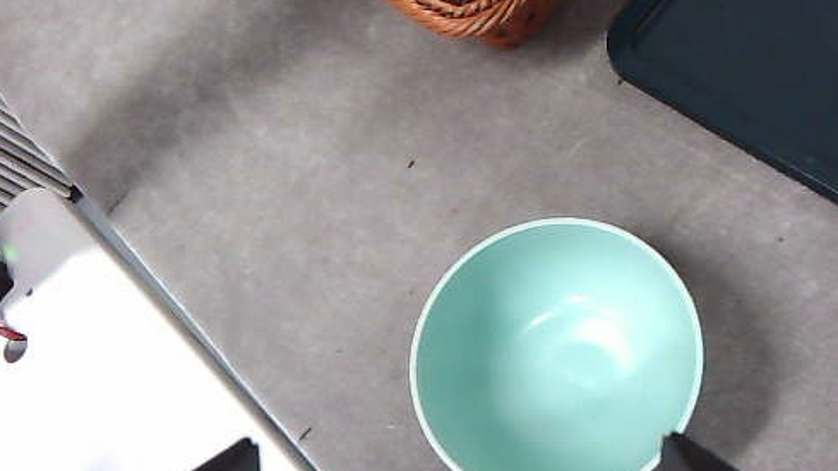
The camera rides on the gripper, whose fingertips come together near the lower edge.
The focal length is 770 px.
> What distance separates the teal bowl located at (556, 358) from the camera in metres? No need to be exact. Number only.
0.36
> The teal bowl, left or right of the fingertips, and how much in metres? No need to be exact. Number only. Positive means right.
+0.05
